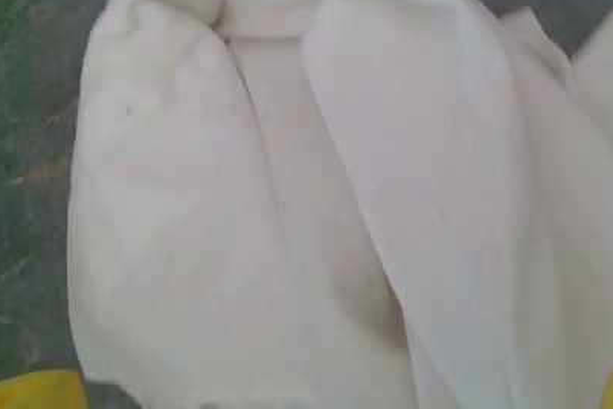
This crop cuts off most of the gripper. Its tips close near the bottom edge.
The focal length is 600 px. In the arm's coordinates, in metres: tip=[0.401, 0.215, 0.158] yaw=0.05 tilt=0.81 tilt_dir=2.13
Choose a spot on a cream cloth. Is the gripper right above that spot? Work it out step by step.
Cream cloth: at (380, 237)
Going straight down, the gripper lands at: (460, 364)
Error right in the picture: about -0.023 m
Error up in the picture: about 0.034 m
Picture right, in the arm's axes = (cos(yaw), sin(yaw)) = (cos(0.05), sin(0.05)) = (0.999, 0.050)
Picture up, in the arm's axes = (-sin(yaw), cos(yaw)) = (-0.050, 0.999)
Move = error right * picture right + error up * picture up = -0.023 * (0.999, 0.050) + 0.034 * (-0.050, 0.999) = (-0.025, 0.033) m
Goal = tip + move = (0.401, 0.215) + (-0.025, 0.033) = (0.376, 0.248) m
Length of the move = sqrt((-0.025)^2 + 0.033^2) = 0.041 m
Lined up (within 0.02 m)? 0.041 >= 0.02, so no
